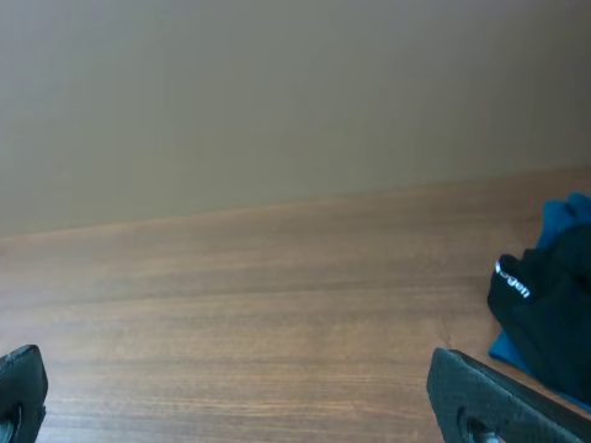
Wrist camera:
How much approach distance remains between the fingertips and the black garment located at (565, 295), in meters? 0.172 m
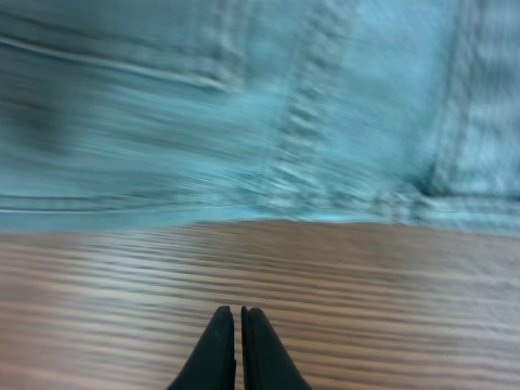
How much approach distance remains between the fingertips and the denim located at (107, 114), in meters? 0.091 m
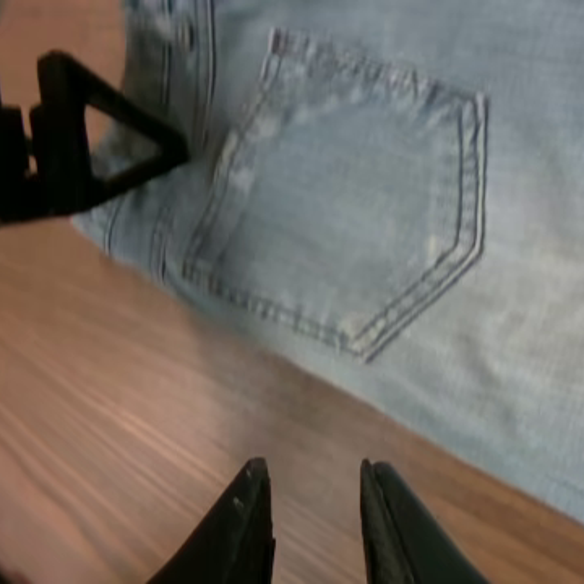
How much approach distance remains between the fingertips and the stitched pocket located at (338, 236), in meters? 0.169 m
